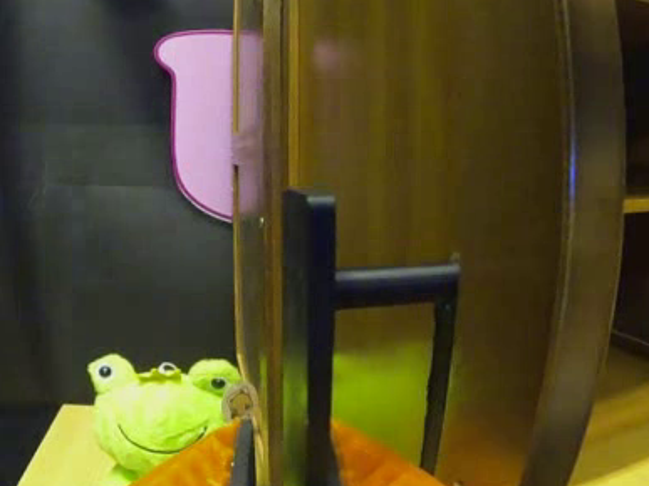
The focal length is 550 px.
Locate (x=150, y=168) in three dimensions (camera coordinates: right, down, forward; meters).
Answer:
(-0.225, -0.107, 0.659)

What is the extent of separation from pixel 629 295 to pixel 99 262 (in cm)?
72.7

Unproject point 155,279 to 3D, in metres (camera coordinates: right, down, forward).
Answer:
(-0.221, 0.057, 0.679)

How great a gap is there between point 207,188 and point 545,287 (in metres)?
0.616

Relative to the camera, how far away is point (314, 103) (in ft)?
0.947

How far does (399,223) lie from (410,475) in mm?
98

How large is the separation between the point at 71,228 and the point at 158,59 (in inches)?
10.97

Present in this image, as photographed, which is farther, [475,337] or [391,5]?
[391,5]

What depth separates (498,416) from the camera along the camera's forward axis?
0.122 metres

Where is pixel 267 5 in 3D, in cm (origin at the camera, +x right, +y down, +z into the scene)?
(-3.5, -17.3, 31.3)

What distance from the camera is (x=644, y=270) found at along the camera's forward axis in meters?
0.647

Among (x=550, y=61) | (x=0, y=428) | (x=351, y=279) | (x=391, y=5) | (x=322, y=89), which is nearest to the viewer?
(x=550, y=61)

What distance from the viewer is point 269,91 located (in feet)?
1.053

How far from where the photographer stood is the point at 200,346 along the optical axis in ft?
2.327

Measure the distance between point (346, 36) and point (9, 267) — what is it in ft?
1.836

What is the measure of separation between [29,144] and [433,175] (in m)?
0.610

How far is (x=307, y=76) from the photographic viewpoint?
0.300 m

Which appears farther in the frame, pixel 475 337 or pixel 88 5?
pixel 88 5

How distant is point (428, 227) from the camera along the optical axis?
0.533 feet

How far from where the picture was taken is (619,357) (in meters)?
0.642

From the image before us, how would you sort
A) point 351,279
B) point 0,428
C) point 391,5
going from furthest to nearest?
point 0,428
point 391,5
point 351,279

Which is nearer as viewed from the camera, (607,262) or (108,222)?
(607,262)

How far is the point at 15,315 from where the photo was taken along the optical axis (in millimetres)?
598
